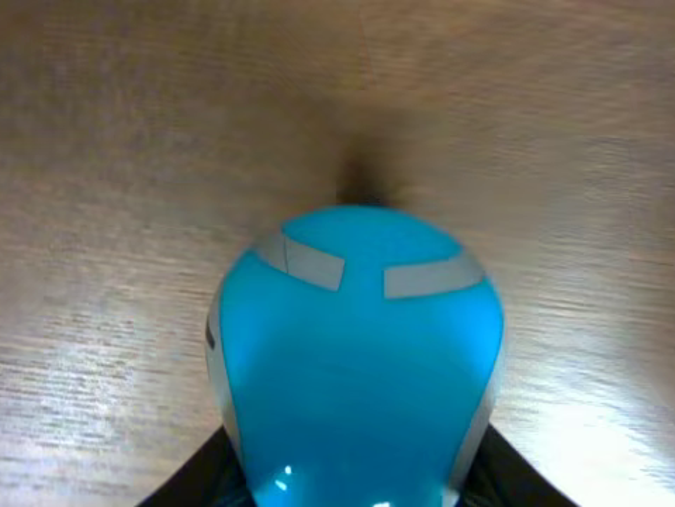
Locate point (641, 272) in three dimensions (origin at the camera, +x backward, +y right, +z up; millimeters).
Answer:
(-121, 84, -5)

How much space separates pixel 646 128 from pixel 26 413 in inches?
7.95

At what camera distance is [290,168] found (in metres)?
0.120

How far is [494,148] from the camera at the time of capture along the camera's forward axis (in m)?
0.114

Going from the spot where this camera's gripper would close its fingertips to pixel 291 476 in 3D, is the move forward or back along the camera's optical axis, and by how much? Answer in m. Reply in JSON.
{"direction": "back", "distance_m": 0.032}

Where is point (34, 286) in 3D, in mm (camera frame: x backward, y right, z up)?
(-138, -89, -10)

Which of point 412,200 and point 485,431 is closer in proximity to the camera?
point 485,431

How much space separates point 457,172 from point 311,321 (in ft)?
0.220

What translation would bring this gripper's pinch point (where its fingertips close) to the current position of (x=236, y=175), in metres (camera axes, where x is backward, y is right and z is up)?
(-0.027, -0.030, 0.055)

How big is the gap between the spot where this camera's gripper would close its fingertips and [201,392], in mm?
68

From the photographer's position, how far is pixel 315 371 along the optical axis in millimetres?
66

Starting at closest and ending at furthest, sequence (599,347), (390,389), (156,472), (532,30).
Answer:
(390,389)
(532,30)
(599,347)
(156,472)

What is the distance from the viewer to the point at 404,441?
6.4 cm

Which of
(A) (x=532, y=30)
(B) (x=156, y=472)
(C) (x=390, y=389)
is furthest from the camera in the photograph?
(B) (x=156, y=472)

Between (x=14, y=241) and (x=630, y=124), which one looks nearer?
(x=630, y=124)

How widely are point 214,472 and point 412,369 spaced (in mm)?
31

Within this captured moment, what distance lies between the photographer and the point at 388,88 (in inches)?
4.41

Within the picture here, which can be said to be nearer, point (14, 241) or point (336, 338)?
point (336, 338)

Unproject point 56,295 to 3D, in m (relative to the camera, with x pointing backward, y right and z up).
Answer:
(-0.138, -0.083, -0.012)

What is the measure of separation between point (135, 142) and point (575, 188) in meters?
0.116

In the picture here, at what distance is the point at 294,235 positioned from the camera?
0.265ft

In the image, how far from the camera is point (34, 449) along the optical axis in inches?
6.19

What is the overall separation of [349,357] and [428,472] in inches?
0.79

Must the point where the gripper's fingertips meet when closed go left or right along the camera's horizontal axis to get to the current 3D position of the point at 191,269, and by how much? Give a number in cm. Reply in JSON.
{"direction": "left", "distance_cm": 4.5}

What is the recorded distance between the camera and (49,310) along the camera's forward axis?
0.140 metres

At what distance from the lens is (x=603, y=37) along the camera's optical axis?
10.4 cm
